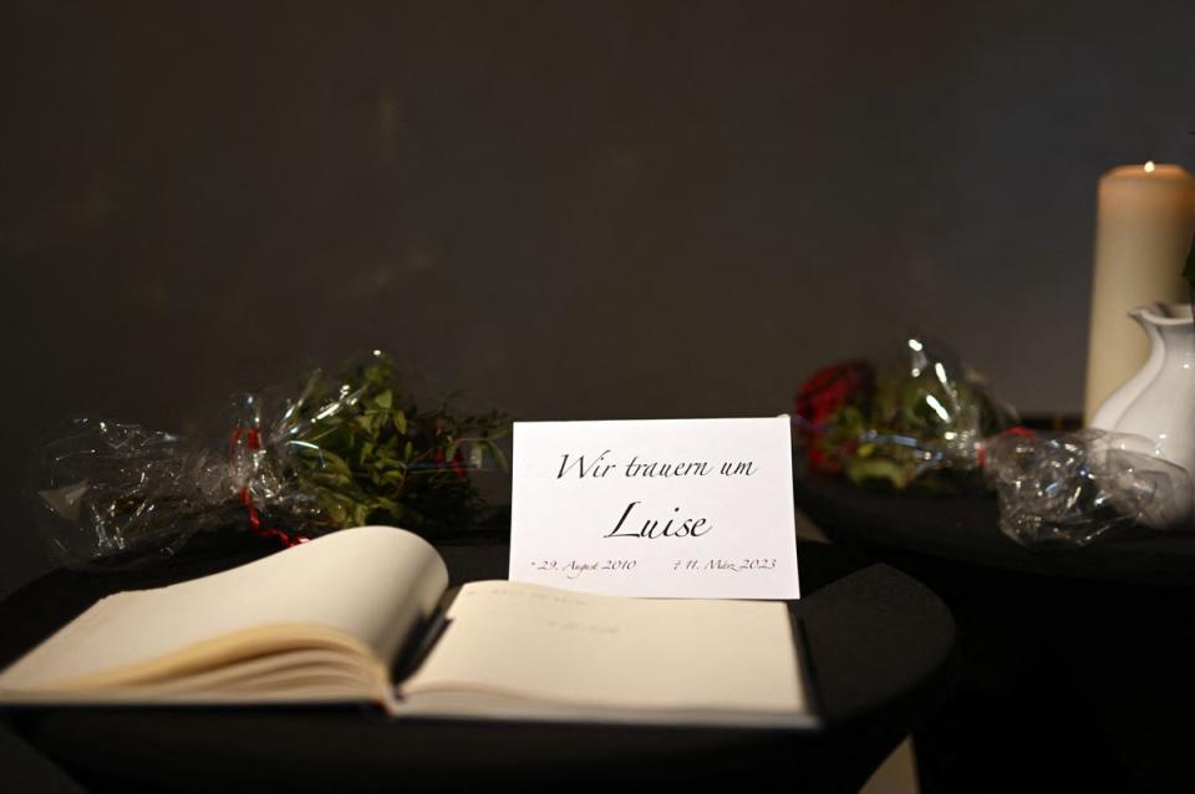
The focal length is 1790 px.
How long is the white memorial card at its longest point, in m? Round it. Leave out the unit. 0.2
Longest side of the red rose at column 828, row 403 — how long, in m? Round it. Leave out the unit. 0.1
Confirm or deny: the red rose at column 828, row 403 is wider than 0.026 m. yes
Could you tell me whether the red ribbon on flowers at column 248, row 497 would fit into a gap 0.02 m wide? yes
Nearer to camera: the cellophane flower wrapping at column 265, row 471, or the red rose at column 828, row 403? cellophane flower wrapping
Which has more distance from the camera: the green foliage at column 391, row 453 or the white book page at column 614, row 652? green foliage
